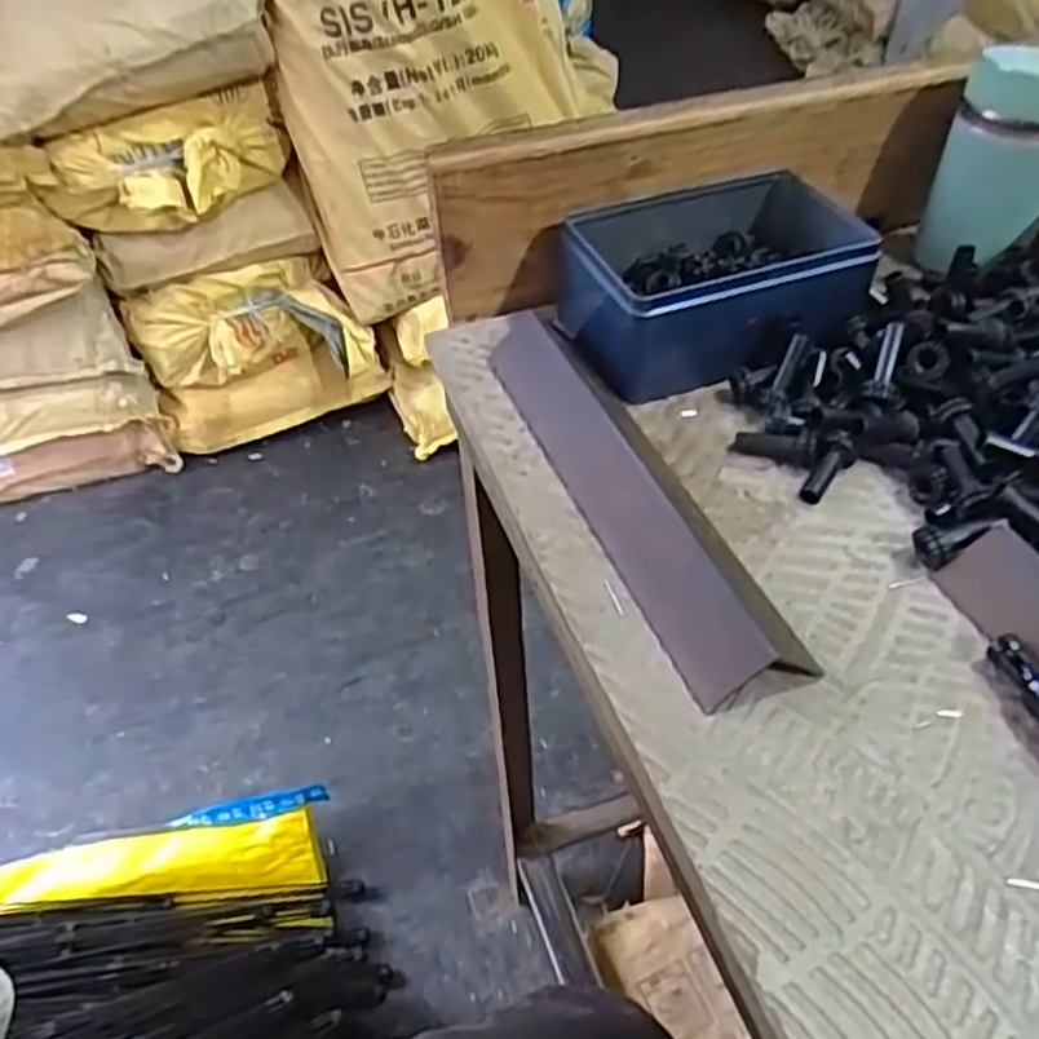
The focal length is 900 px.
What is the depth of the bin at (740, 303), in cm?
48.3
